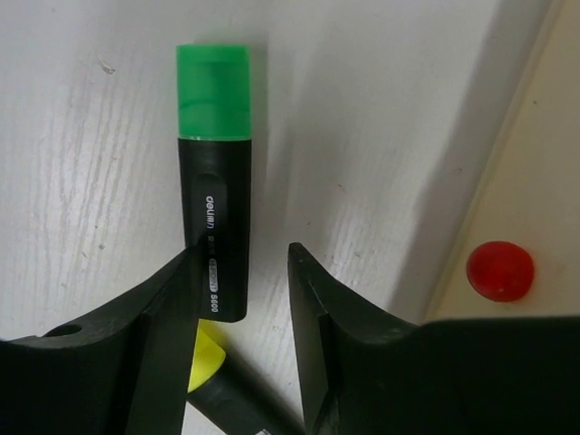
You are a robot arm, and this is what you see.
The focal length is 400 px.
Question: Hit the red knob at pixel (500, 269) sideways toward the nearest side edge of the frame. Which way is that, right or left?
A) left
B) right
Answer: B

Question: To increase the gap between the red knob at pixel (500, 269) and the green highlighter at pixel (213, 73) by moving only the red knob at pixel (500, 269), do I sweep it left or right in the image?
A) left
B) right
Answer: B

Question: Measuring distance in pixels from the image's bottom edge, which of the yellow highlighter at pixel (224, 391) or the green highlighter at pixel (213, 73) is farther?
A) the green highlighter
B) the yellow highlighter
Answer: A

